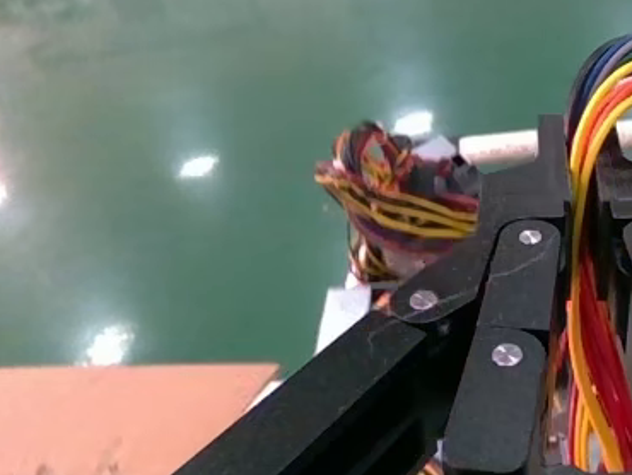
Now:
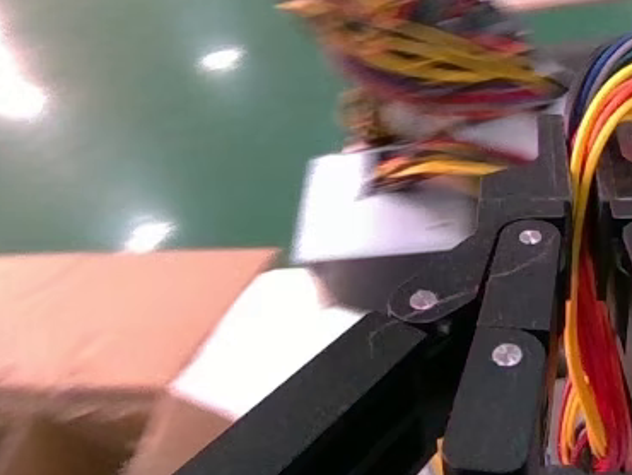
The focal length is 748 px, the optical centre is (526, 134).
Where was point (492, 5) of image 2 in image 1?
[470, 168]
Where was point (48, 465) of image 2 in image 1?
out of view
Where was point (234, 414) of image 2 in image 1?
out of view
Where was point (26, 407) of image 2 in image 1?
out of view
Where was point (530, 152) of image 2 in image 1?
hidden
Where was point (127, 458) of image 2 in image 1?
out of view
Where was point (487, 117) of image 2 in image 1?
hidden
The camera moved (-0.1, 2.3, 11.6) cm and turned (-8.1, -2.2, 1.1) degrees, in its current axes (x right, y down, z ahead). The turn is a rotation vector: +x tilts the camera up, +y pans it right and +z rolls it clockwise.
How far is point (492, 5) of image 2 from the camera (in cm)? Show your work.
Match in image 1: (470, 168)
Lens distortion: small
Without the rotation = (470, 168) rotated by (8.1, 2.2, -1.1) degrees = (498, 63)
Shift in y = 63 - 5 = 58 px
Pixels from centre = 63 - 134 = -71 px
Depth = (focal length * move down - pixels from centre * move ahead) / shift = (748 * 2.3 - (-71) * 11.6) / 58 = (1720.4 - (-823.6)) / 58 = 2544 / 58 = 43.9 cm
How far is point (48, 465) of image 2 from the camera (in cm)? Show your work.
Match in image 1: out of view, so can't triangulate
Estimated depth ~ 42.2 cm
